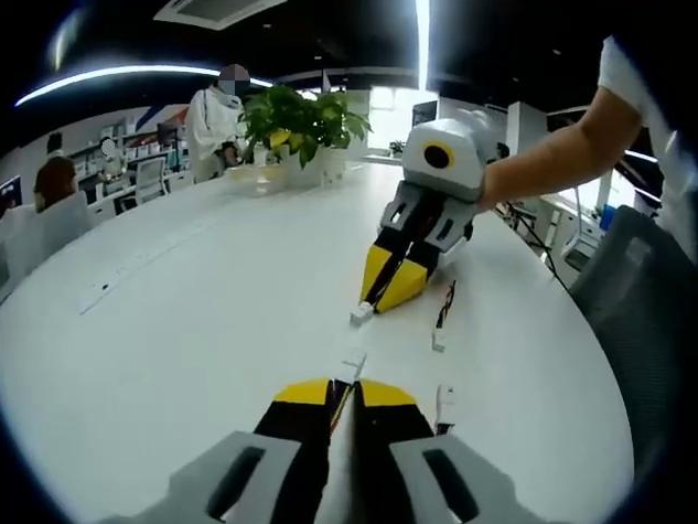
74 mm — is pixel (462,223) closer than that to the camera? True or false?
False

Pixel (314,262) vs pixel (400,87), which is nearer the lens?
Pixel (314,262)

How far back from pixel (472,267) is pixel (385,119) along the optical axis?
4392 mm

